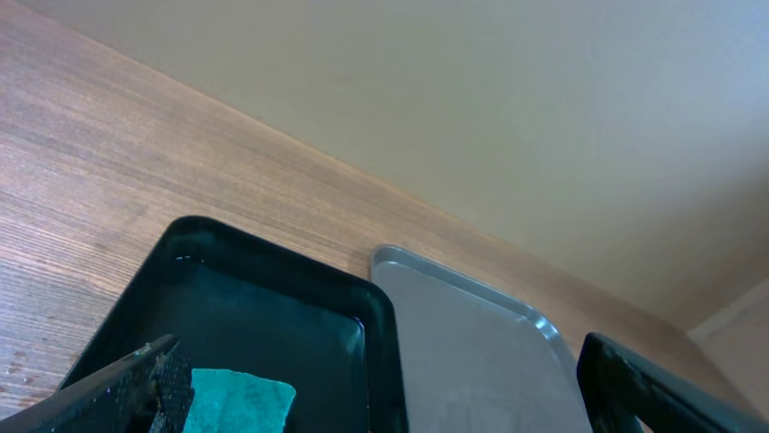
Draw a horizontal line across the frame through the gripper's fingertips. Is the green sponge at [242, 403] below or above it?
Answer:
In the frame, the green sponge at [242, 403] is below the gripper's fingertips.
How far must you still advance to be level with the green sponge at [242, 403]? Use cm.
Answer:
Still 7 centimetres.
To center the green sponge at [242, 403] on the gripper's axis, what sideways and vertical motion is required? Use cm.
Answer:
It's 8 centimetres to the left and 11 centimetres down in the gripper's frame.
